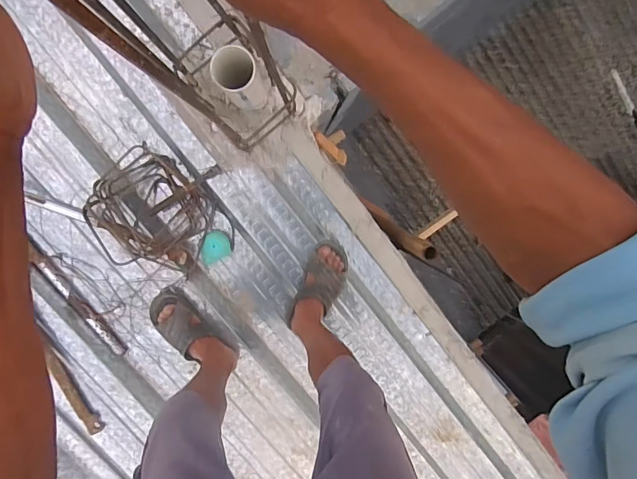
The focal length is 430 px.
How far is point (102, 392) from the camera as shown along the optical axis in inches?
46.55

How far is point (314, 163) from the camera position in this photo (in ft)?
3.790

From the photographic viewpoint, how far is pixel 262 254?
1.168 meters

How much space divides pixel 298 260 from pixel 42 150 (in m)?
0.698

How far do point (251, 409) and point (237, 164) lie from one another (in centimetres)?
67.5

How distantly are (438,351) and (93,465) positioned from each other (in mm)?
1059

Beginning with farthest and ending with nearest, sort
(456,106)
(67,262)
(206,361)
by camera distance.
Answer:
(67,262) → (206,361) → (456,106)

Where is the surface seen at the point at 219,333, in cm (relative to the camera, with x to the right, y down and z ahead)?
(-27.3, 25.9, 119.2)

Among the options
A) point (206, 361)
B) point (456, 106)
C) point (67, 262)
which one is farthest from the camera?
point (67, 262)

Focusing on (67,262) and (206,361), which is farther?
(67,262)

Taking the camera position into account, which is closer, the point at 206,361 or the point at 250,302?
the point at 206,361

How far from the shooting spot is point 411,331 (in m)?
1.251

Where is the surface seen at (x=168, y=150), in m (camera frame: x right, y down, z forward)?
(-0.402, -0.237, 1.152)

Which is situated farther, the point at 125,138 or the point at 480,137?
the point at 125,138

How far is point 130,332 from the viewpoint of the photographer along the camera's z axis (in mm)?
1192

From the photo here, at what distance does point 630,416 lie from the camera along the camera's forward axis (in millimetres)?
199

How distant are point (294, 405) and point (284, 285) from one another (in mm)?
344

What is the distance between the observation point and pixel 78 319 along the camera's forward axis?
1.178 m

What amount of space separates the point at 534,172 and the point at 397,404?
1.131m

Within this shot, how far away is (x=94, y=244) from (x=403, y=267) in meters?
0.835

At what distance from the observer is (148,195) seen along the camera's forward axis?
3.760 feet

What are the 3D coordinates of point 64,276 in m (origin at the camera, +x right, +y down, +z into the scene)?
(-0.685, 0.100, 1.164)

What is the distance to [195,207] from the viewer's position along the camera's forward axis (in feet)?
3.747
